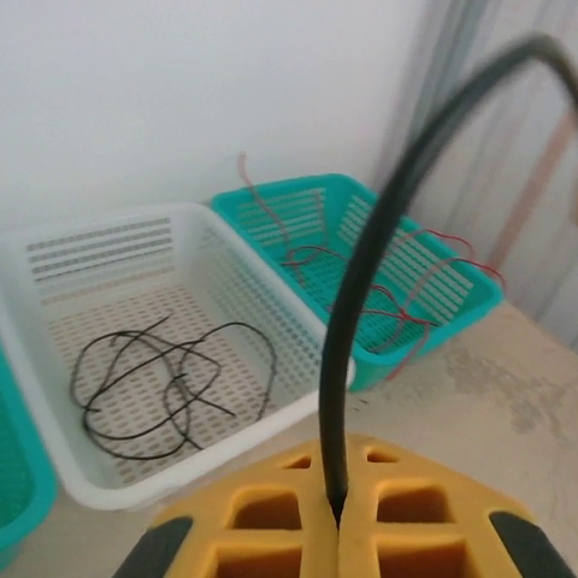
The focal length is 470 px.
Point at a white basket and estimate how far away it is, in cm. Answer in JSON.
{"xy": [108, 247], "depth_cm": 57.2}
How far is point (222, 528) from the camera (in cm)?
6.1
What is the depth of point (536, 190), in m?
0.780
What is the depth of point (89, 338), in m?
0.538
